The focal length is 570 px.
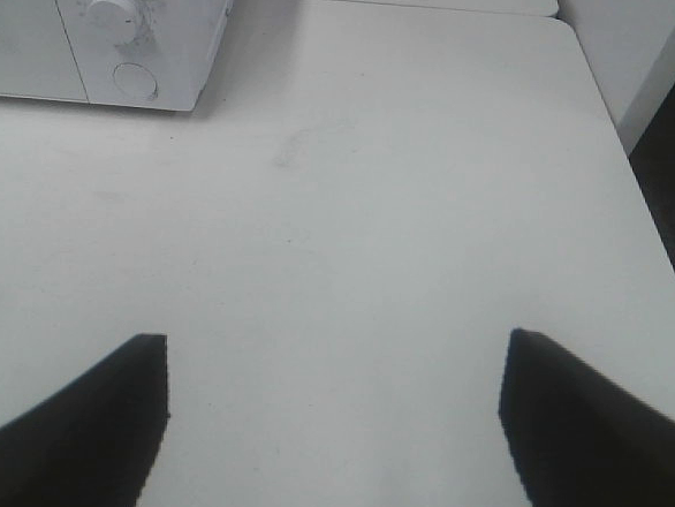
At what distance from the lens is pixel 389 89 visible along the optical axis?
58.0cm

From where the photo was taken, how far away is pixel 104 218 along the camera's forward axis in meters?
0.450

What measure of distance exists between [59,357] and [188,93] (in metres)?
0.241

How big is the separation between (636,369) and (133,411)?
0.387 m

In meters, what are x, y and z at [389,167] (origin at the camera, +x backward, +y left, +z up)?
(-0.508, -0.047, 0.076)

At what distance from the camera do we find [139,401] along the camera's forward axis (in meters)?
0.103

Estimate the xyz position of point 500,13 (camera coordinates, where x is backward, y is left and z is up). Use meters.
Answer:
(-0.693, -0.198, 0.293)

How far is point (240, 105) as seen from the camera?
1.794 ft

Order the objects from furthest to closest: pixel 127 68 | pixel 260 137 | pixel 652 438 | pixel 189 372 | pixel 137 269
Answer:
pixel 260 137
pixel 127 68
pixel 137 269
pixel 189 372
pixel 652 438

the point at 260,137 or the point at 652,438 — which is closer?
the point at 652,438

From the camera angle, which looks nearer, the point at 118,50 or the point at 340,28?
the point at 118,50

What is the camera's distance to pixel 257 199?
18.64 inches

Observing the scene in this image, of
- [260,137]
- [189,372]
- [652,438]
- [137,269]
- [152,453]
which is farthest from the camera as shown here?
[260,137]

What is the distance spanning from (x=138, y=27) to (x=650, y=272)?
0.437m

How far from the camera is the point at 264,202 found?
472 millimetres

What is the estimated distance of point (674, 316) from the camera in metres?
0.432

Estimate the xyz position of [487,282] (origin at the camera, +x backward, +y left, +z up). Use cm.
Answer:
(-43.8, -11.4, -2.2)

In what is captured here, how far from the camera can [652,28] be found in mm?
525

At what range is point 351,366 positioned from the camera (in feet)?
1.266

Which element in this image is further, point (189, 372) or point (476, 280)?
point (476, 280)

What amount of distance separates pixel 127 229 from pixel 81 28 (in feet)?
0.536

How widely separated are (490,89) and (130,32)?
1.166ft

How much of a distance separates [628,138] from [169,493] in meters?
0.528
